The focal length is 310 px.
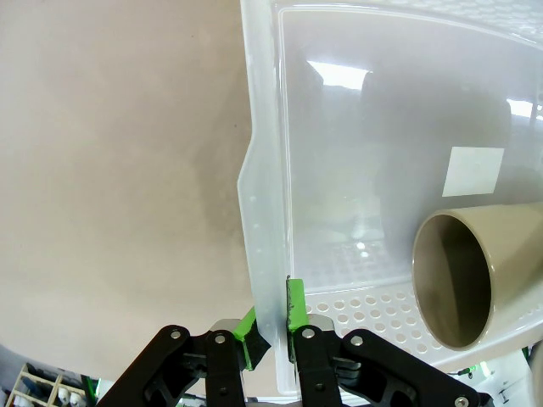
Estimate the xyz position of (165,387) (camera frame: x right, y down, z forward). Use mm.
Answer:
(-33, 56, 81)

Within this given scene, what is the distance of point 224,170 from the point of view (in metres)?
0.173

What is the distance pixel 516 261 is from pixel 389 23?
13.9cm

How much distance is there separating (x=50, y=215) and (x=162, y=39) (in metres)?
0.150

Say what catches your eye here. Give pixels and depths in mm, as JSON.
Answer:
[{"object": "white square label", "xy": [473, 171], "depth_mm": 173}]

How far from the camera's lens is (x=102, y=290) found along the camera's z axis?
22.1cm

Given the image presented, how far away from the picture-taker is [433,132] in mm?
160

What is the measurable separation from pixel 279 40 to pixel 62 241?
20.5 cm

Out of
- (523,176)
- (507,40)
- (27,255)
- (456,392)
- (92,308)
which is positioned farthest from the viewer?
(92,308)

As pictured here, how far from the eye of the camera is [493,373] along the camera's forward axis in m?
0.483

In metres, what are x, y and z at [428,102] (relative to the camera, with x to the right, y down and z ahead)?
(0.088, -0.060, 0.151)

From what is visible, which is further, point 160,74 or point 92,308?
point 92,308

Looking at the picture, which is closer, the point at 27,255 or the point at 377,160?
the point at 377,160

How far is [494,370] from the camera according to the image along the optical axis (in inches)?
19.06

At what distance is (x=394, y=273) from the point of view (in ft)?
0.709

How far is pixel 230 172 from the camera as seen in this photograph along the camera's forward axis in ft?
0.568

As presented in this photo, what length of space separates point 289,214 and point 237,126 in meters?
0.061

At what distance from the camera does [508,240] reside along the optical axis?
12.7 cm
